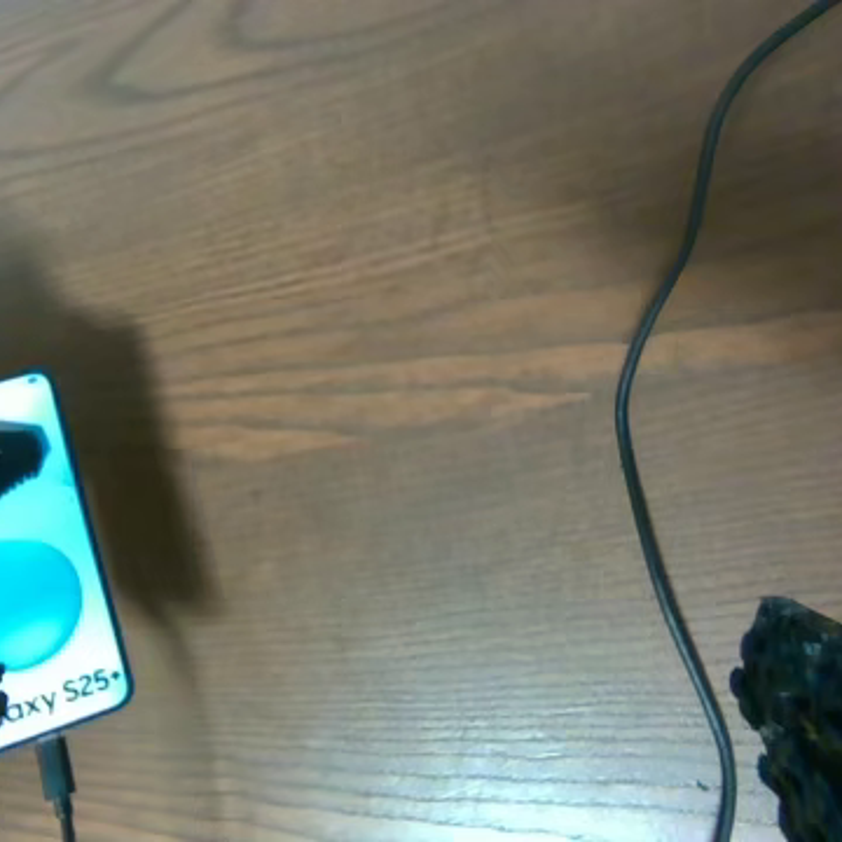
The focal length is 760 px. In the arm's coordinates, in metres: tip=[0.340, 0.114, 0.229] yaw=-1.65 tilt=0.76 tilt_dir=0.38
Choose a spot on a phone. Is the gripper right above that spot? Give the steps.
Phone: at (17, 604)
Where the gripper would land: (562, 631)
Offset right in the picture ≈ -0.207 m
Offset up in the picture ≈ 0.010 m
Picture right, in the arm's axes = (cos(yaw), sin(yaw)) = (cos(-1.65), sin(-1.65)) = (-0.079, -0.997)
Picture up, in the arm's axes = (-sin(yaw), cos(yaw)) = (0.997, -0.079)
Move = offset right · picture right + offset up · picture up = -0.207 · (-0.079, -0.997) + 0.010 · (0.997, -0.079) = (0.026, 0.206) m
Target = tip + move = (0.340, 0.114) + (0.026, 0.206) = (0.366, 0.320) m
Length of the move = √(0.026² + 0.206²) = 0.208 m
Lined up (within 0.02 m)? 0.208 ≥ 0.02, so no
